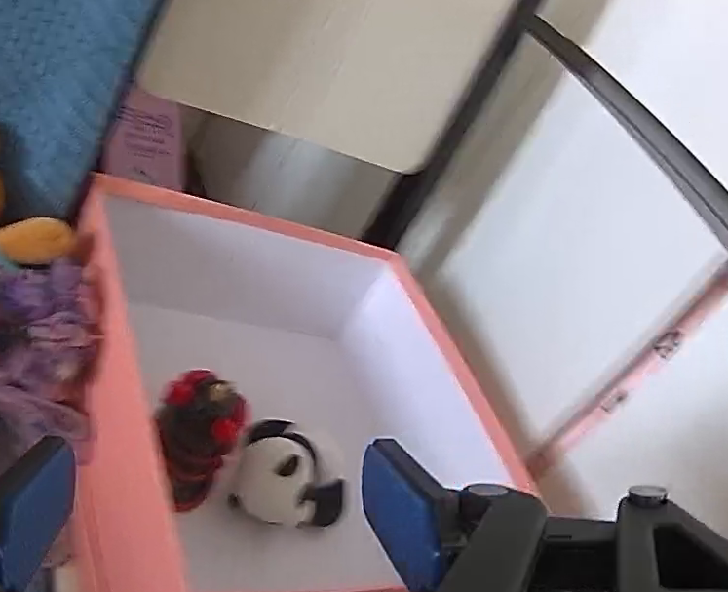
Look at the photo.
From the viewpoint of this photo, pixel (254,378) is 0.645 m away.
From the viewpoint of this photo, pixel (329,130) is 0.638 m away.
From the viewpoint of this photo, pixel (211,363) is 0.625 m away.
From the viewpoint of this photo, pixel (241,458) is 0.547 m away.
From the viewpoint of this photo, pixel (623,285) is 0.611 m away.
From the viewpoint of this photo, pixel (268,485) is 0.517 m away.
